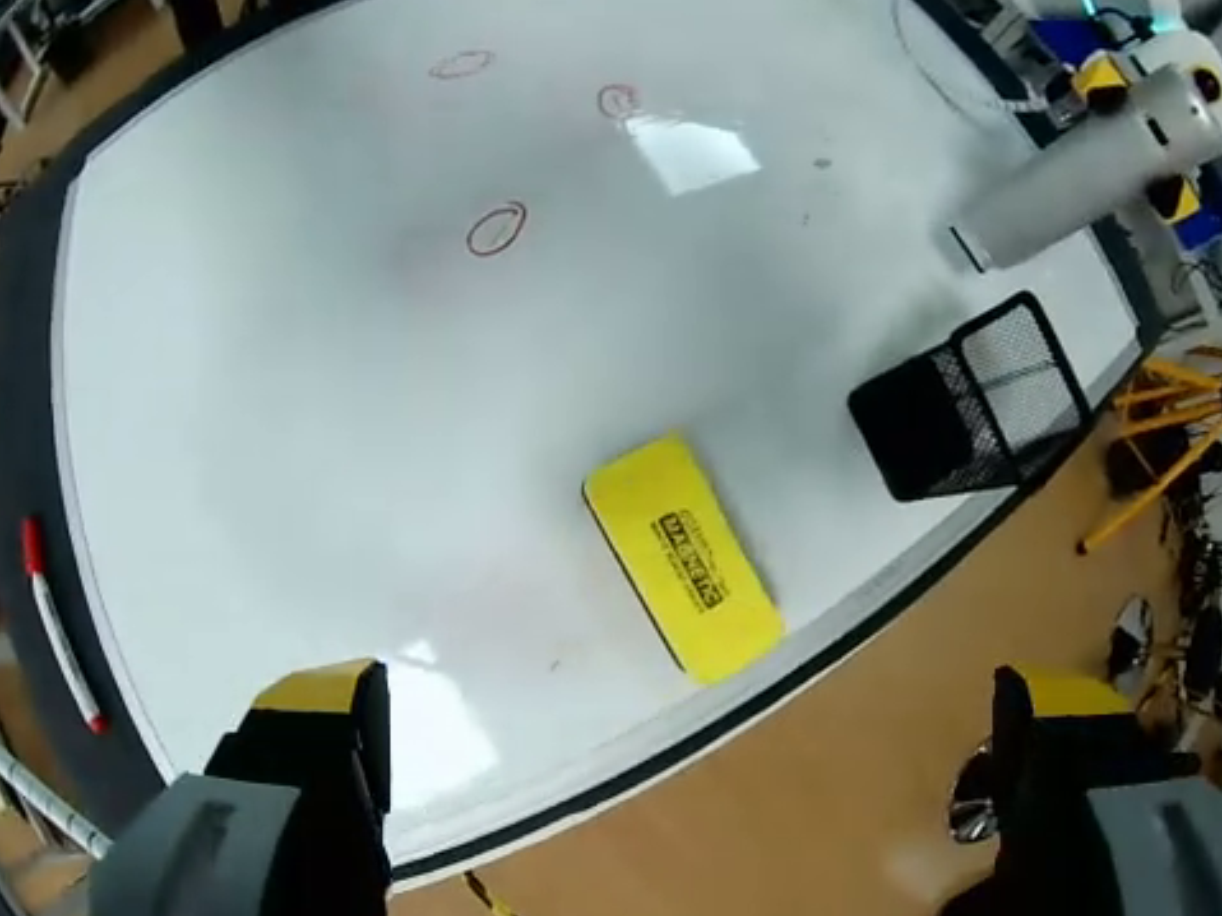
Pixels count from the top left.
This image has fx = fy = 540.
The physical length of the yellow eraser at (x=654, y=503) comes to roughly 0.11 m.
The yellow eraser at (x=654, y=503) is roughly 0.05 m across.
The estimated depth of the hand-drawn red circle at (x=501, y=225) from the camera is 0.26 m.
